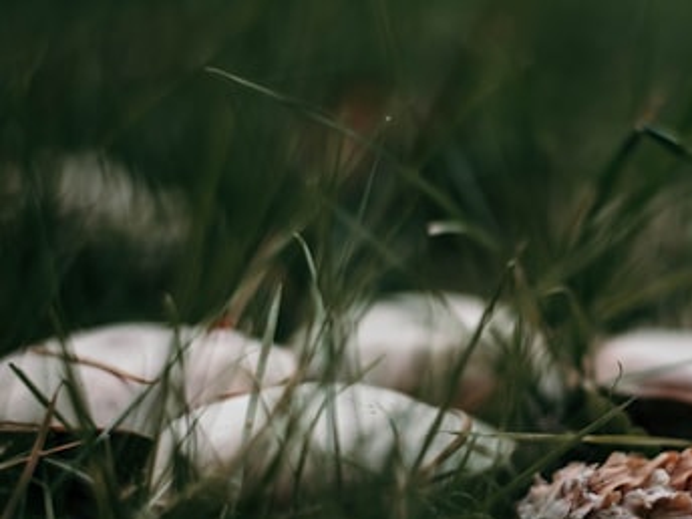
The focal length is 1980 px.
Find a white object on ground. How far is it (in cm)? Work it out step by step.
Location: (320, 439)
Edge pixels: (155, 451), (505, 439)
Span in pixels = √((505 - 155)² + (451 - 439)²) = 350 px
Real span ≈ 7.5 cm
Depth = focal length × real span / span in pixels = 1980 × 7.5 / 350 = 42.4 cm
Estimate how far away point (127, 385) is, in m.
0.456
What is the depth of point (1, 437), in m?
0.437
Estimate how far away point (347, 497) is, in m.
0.412
